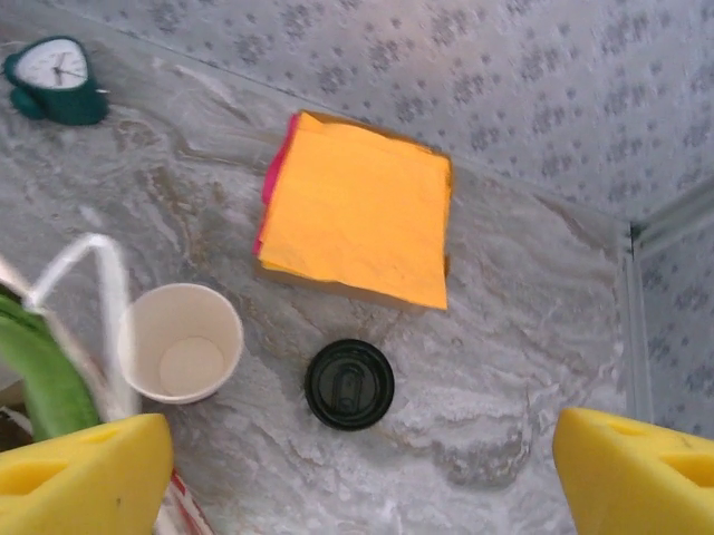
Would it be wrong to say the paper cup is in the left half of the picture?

no

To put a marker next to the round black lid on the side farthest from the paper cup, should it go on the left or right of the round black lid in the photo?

right

